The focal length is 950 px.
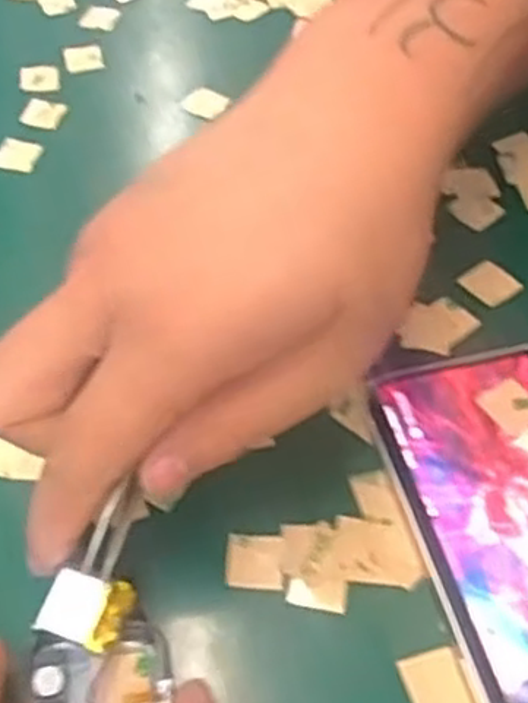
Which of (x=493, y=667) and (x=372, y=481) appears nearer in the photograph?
(x=493, y=667)

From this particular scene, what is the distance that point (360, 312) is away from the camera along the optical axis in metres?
0.232

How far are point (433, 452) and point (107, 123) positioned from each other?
191 millimetres

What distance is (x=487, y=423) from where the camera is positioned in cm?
28.9

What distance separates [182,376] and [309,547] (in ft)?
0.257

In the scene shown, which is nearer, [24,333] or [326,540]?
[24,333]

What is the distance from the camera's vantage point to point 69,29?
0.414 m

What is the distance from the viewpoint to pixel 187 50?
40.6 cm

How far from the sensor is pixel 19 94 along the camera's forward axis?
388 mm

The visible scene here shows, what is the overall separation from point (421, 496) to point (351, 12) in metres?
0.139

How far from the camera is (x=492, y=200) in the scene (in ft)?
1.156

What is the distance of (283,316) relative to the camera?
0.223 meters

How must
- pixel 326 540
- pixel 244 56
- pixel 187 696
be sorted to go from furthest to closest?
pixel 244 56, pixel 326 540, pixel 187 696

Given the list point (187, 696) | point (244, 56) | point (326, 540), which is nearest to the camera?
point (187, 696)

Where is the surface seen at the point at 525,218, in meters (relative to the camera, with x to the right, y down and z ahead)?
(0.094, -0.049, 0.350)

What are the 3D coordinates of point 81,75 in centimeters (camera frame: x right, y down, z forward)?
(-7.8, -11.8, 39.3)

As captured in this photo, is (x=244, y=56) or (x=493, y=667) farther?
(x=244, y=56)

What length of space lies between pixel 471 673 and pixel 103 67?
0.279 m

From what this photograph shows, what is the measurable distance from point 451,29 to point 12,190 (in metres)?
0.180

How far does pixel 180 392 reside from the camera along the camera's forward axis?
0.726 ft

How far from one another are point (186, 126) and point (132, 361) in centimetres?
18.5

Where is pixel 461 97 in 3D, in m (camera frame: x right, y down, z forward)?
(0.053, -0.068, 0.256)

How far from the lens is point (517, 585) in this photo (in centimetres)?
26.1
